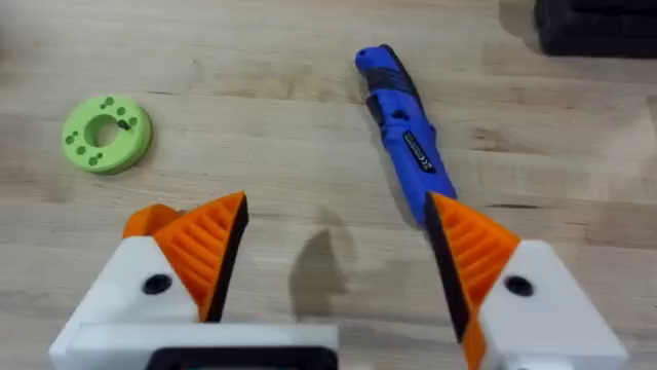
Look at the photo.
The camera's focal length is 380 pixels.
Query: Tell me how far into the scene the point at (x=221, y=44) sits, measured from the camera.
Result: ~0.449 m
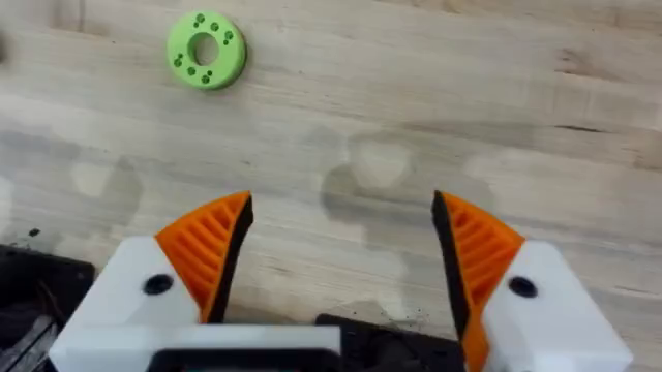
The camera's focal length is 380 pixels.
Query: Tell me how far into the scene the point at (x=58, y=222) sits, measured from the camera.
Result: ~0.495 m
